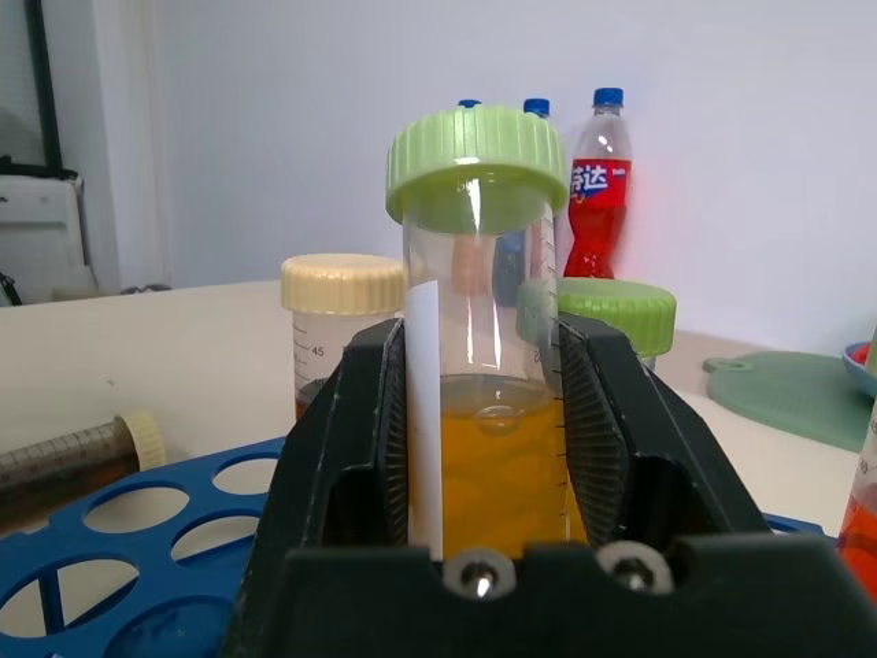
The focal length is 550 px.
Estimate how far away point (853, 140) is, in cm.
47.7
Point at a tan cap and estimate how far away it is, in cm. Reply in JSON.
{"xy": [346, 284], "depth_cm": 15.0}
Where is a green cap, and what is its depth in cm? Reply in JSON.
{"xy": [480, 140], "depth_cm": 8.3}
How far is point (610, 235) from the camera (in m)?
0.610
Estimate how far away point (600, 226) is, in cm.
60.3
